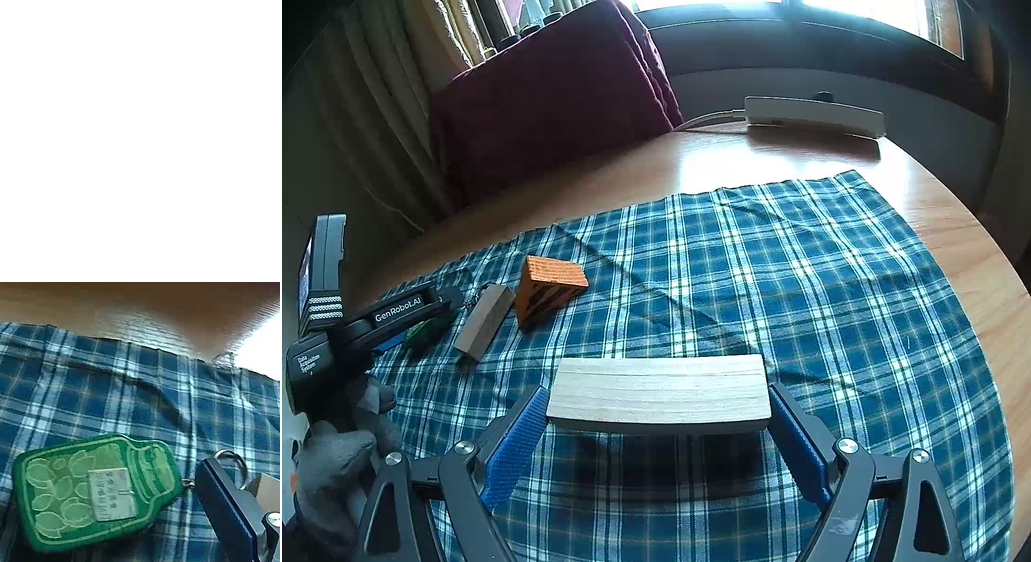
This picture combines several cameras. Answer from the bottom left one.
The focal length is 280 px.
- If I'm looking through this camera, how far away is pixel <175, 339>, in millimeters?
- 169 mm
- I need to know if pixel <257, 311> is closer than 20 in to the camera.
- yes
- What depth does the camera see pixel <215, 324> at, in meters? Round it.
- 0.19 m
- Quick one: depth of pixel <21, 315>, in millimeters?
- 150 mm
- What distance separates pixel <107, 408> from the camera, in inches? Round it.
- 5 in
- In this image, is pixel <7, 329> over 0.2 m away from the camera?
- no
